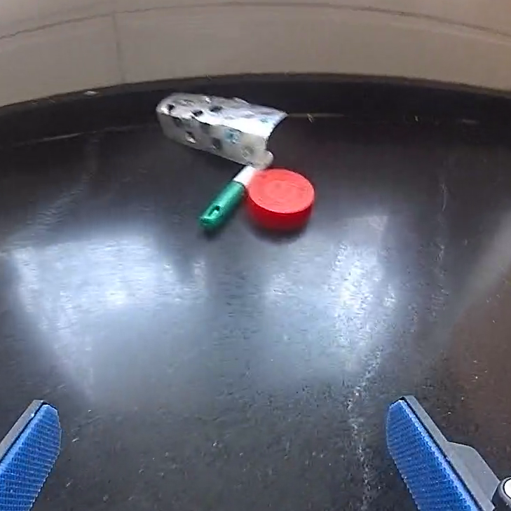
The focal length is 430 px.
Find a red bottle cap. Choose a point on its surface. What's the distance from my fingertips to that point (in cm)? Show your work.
Where the fingertips would meet: pixel (218, 397), depth ≈ 13.1 cm
Red bottle cap: pixel (281, 198), depth ≈ 30.6 cm
Forward = object depth - fingertip depth = 30.6 - 13.1 = 17.5 cm
Right of the fingertips ≈ 4.6 cm
Down from the fingertips ≈ -9.8 cm
Distance = √(forward² + right² + down²) = √(17.5² + 4.6² + (-9.8)²) = 20.6 cm
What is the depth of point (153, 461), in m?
0.21
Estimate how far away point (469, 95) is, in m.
0.38
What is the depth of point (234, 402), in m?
0.23
